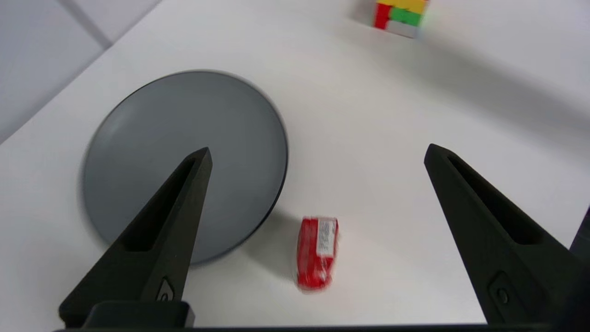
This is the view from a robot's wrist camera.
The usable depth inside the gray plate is 1.2 cm.
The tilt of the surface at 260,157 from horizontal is 5 deg.
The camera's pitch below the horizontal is 68 deg.
